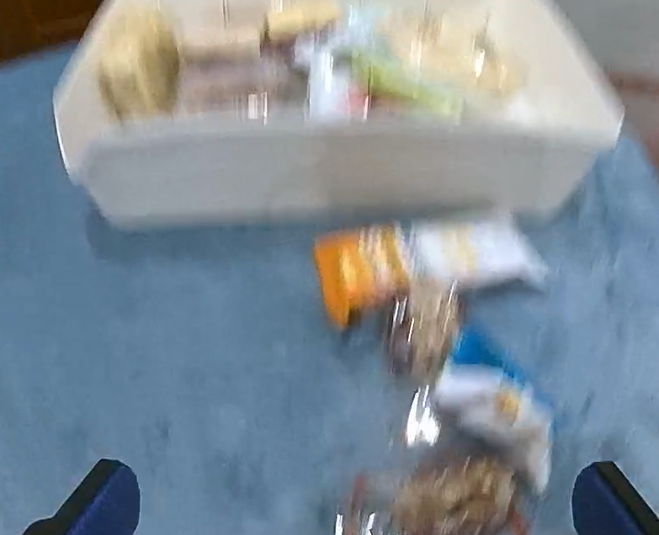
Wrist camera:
### distance camera the surface at <645, 297>
A rough figure will do.
278 millimetres, roughly.

### Is the camera closer to the surface at <466, 124> than to the surface at <27, 238>?
Yes

### What depth does the camera see the surface at <231, 180> at? A rough figure will do.
Roughly 273 millimetres from the viewpoint.

### Tell me how far it is between the surface at <231, 180> and the surface at <198, 421>. A rough figure will do.
approx 127 millimetres

